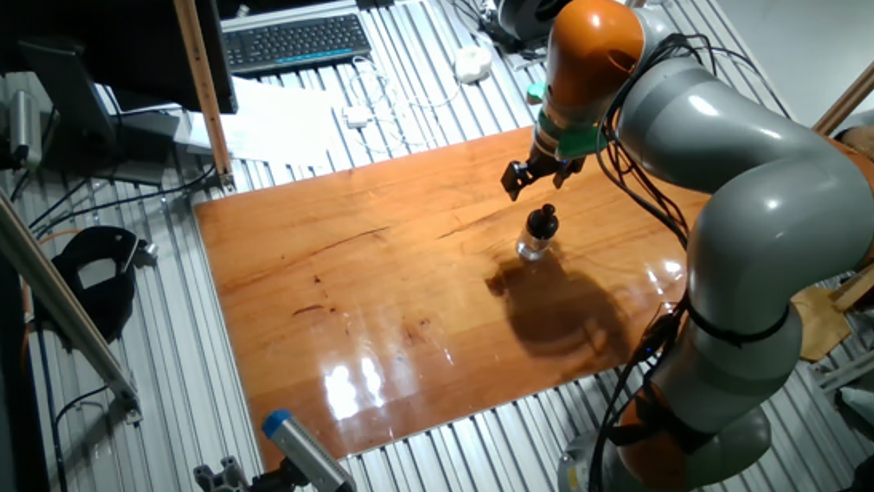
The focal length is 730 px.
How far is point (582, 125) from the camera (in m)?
1.091
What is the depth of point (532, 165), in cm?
123.0
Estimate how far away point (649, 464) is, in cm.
94.4
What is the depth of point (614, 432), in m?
0.993
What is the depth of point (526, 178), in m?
1.263
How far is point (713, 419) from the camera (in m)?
0.883
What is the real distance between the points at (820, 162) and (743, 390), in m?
0.278
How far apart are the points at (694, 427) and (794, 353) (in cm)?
15.2
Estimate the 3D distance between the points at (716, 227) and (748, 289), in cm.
7.0
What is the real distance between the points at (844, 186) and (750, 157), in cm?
12.0
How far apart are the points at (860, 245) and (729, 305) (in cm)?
13.3
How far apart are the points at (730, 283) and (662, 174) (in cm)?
19.3
